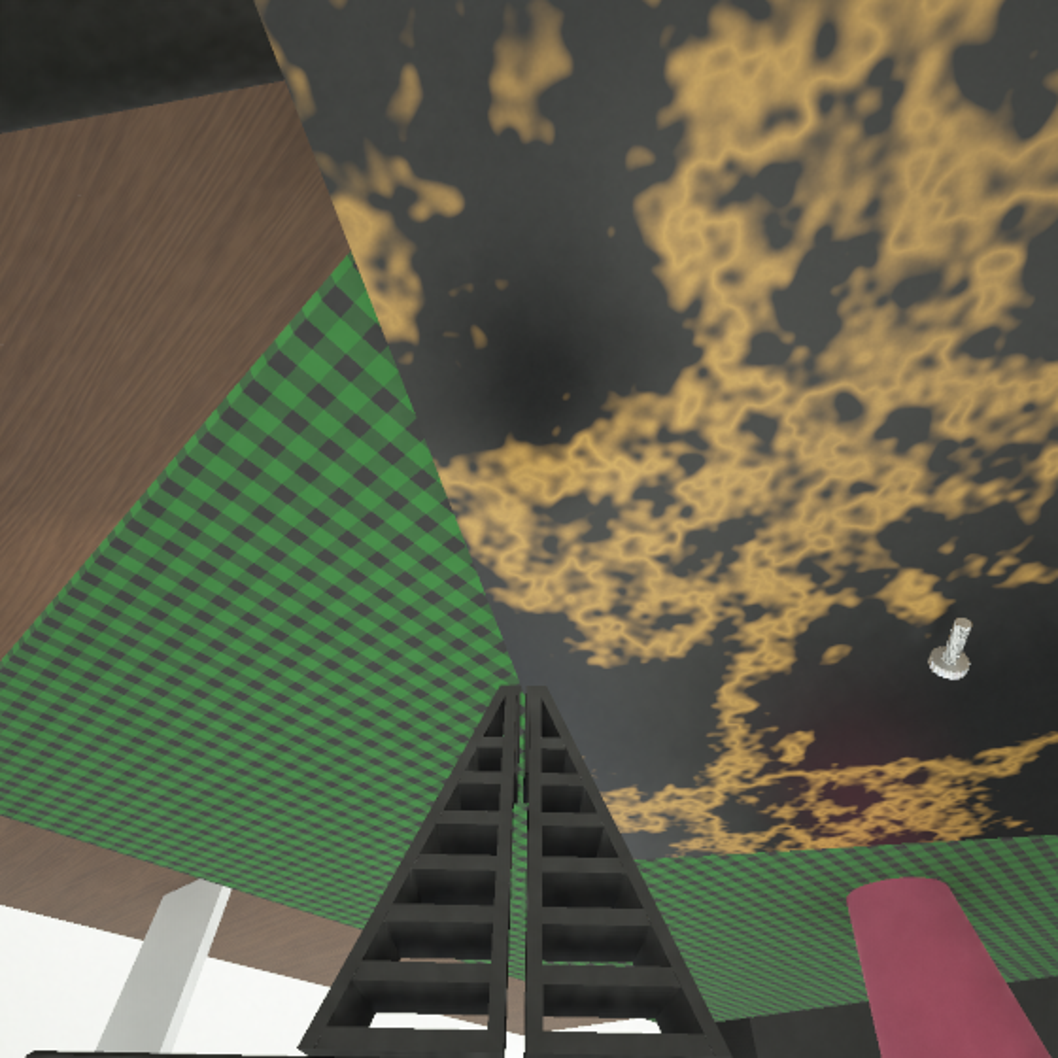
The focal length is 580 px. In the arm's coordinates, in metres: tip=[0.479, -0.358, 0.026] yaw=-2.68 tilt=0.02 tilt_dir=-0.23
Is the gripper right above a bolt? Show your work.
Bolt: at (951, 652)
Spot straight below the gripper: (527, 570)
Gap right in the picture ~ 0.122 m
Gap up in the picture ~ -0.022 m
Picture right, in the arm's axes = (cos(yaw), sin(yaw)) = (cos(-2.68), sin(-2.68)) = (-0.895, -0.445)
Picture up, in the arm's axes = (-sin(yaw), cos(yaw)) = (0.445, -0.895)
Move = gap right * picture right + gap up * picture up = 0.122 * (-0.895, -0.445) + (-0.022) * (0.445, -0.895) = (-0.119, -0.035) m
New position = tip + move = (0.479, -0.358) + (-0.119, -0.035) = (0.360, -0.393) m
Distance to move = sqrt((-0.119)**2 + (-0.035)**2) = 0.124 m
Lined up (within 0.02 m)? 0.124 >= 0.02, so no
